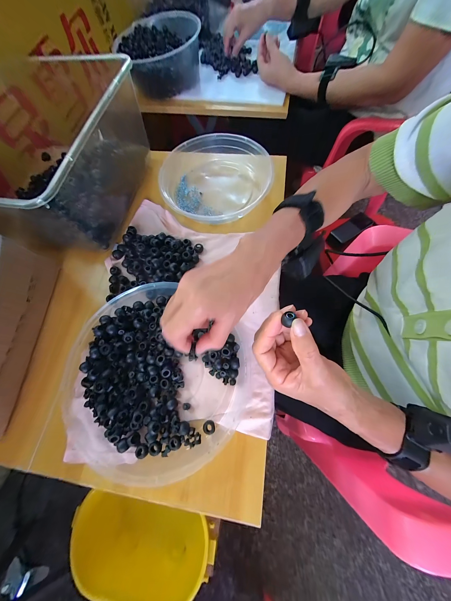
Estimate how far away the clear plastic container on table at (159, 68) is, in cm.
57.8
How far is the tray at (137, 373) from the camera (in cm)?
26.6
